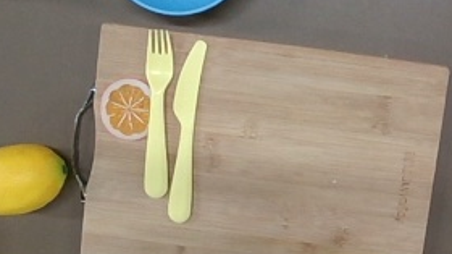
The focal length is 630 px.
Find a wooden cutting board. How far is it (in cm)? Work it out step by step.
Pixel: (315, 139)
Edge pixels: (96, 145), (431, 188)
Span in the image = √((431 − 96)² + (188 − 145)²) = 338 px
Real span ≈ 32.1 cm
Distance = focal length × real span ÷ span in the image = 630 × 32.1 ÷ 338 = 59.8 cm
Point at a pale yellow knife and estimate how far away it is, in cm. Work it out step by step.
Pixel: (186, 94)
Edge pixels: (176, 222), (192, 48)
Span in the image = √((192 − 176)² + (222 − 48)²) = 175 px
Real span ≈ 16.6 cm
Distance = focal length × real span ÷ span in the image = 630 × 16.6 ÷ 175 = 59.8 cm
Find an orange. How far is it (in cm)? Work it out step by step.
Pixel: (126, 99)
Edge pixels: (125, 80), (125, 138)
Span in the image = 138 − 80 = 58 px
Real span ≈ 5.5 cm
Distance = focal length × real span ÷ span in the image = 630 × 5.5 ÷ 58 = 59.7 cm
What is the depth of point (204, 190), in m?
0.60
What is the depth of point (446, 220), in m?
0.61
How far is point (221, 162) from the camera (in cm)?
59.2
